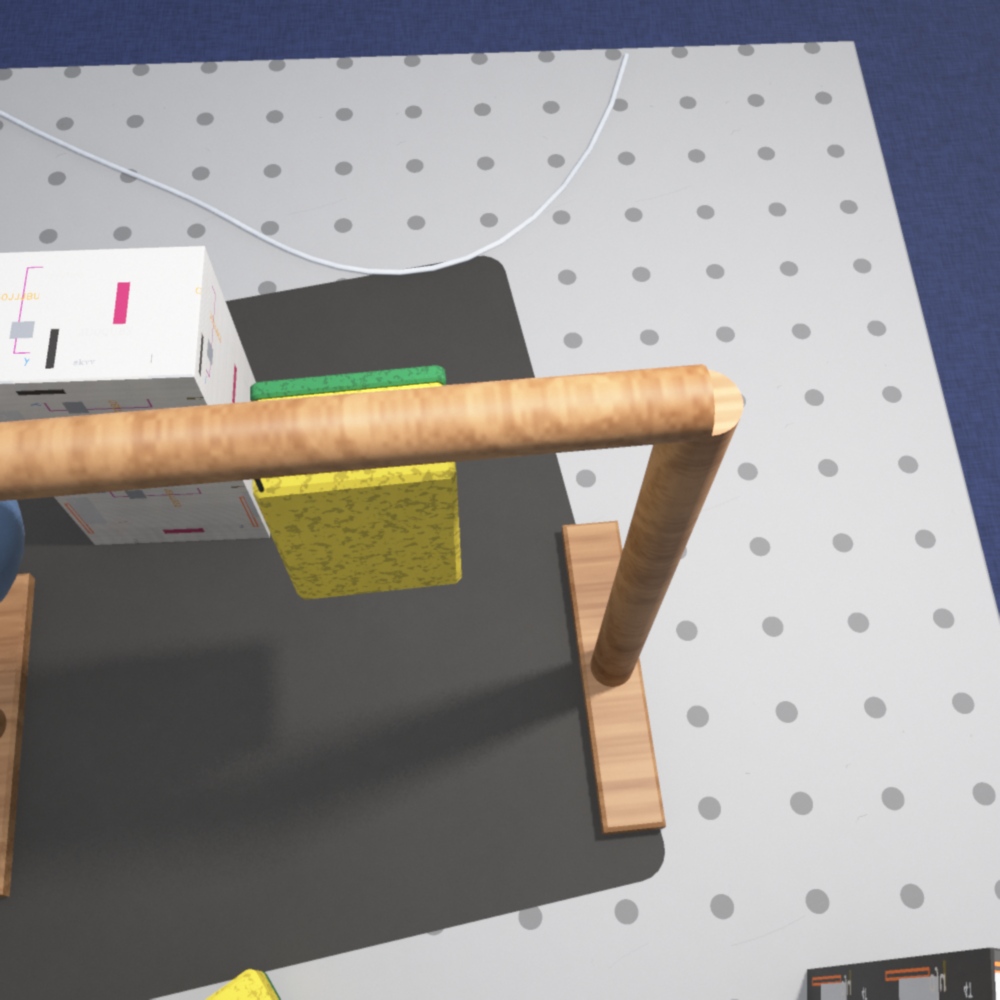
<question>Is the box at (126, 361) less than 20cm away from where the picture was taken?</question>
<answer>Nope.</answer>
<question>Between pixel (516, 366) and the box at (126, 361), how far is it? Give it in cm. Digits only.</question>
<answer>25.6</answer>
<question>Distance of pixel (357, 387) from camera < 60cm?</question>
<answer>Yep.</answer>
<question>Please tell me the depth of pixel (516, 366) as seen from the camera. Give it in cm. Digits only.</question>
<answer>64.4</answer>
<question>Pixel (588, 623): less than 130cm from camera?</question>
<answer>Yep.</answer>
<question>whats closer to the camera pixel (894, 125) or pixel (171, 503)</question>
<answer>pixel (171, 503)</answer>
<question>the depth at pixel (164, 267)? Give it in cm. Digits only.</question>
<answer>46.5</answer>
